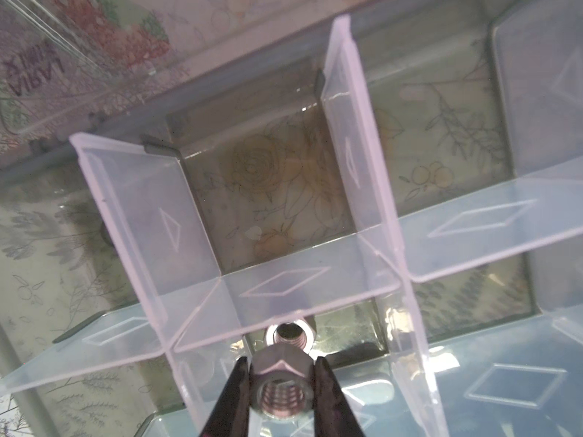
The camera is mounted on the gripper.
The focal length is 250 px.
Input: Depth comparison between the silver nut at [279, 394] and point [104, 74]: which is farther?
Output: Point [104, 74]
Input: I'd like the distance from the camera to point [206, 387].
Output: 87 mm
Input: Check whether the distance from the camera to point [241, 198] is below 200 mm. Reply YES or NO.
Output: YES
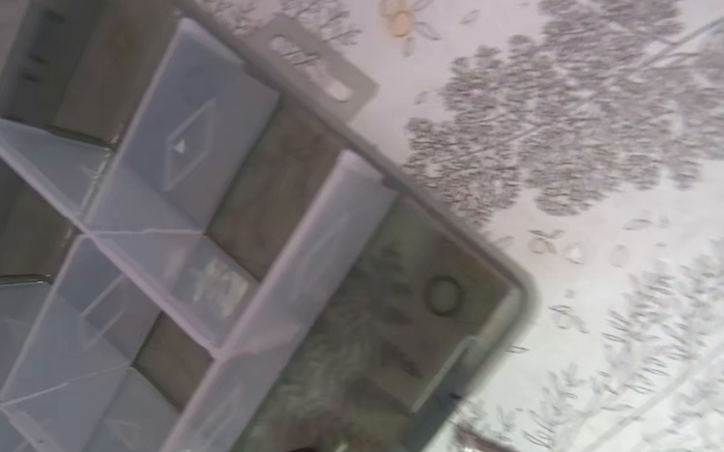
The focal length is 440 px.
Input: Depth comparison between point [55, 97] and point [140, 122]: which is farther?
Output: Point [55, 97]
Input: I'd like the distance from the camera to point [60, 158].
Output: 192 mm
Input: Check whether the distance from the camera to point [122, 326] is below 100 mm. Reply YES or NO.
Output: NO
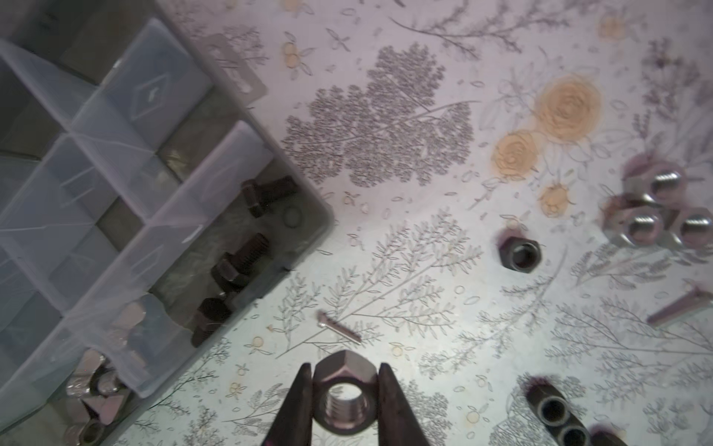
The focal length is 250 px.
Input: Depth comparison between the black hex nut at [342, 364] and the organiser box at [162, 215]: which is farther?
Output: The organiser box
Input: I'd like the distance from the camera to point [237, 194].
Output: 180 mm
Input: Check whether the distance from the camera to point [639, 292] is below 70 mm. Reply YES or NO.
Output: NO
